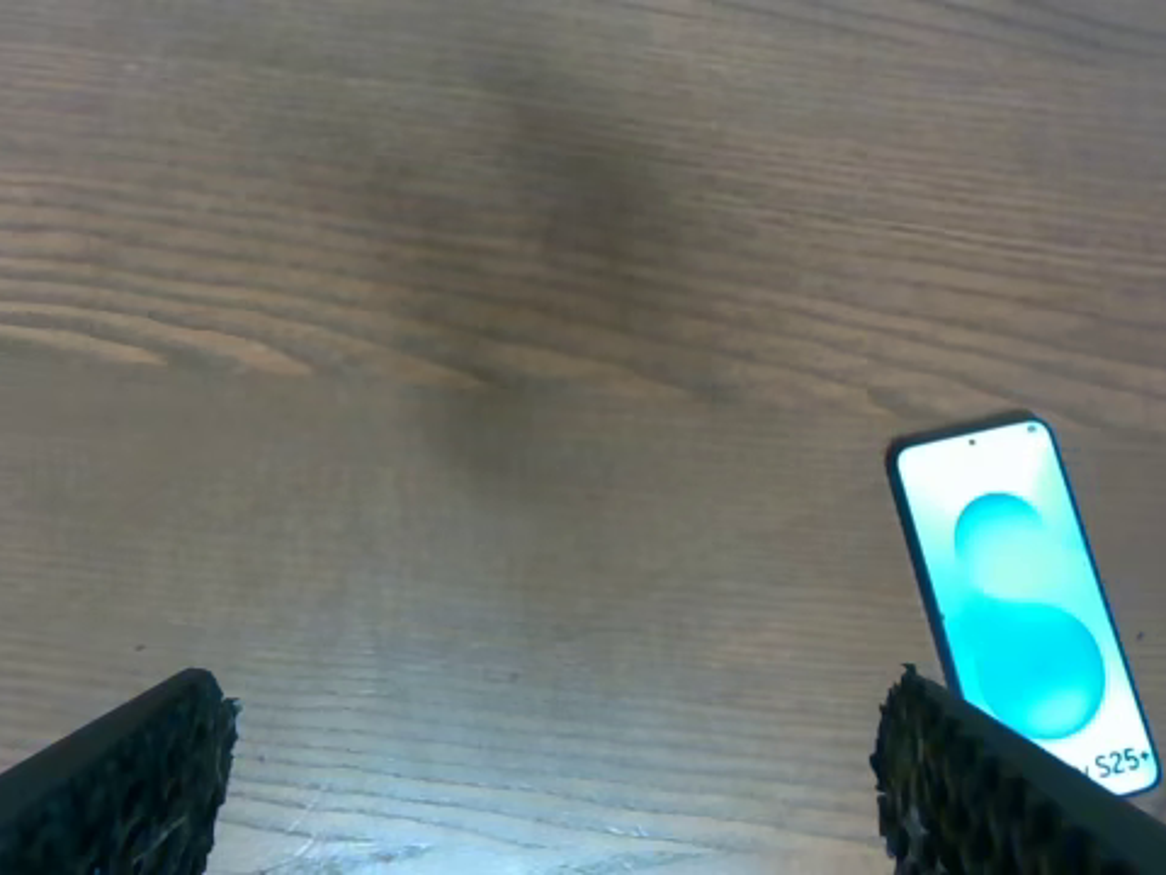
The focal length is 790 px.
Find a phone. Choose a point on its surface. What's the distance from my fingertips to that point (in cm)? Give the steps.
Where the fingertips would meet: at (554, 718), depth ≈ 9.5 cm
Phone: at (1028, 642), depth ≈ 32.1 cm
Ahead = object depth - fingertip depth = 32.1 - 9.5 = 22.6 cm
Right of the fingertips ≈ 19.2 cm
Down from the fingertips ≈ 5.0 cm
Straight-line distance = √(ahead² + right² + down²) = √(22.6² + 19.2² + 5.0²) = 30.1 cm
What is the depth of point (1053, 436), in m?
0.340
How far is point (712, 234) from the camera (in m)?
0.356
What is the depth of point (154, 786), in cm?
7.9
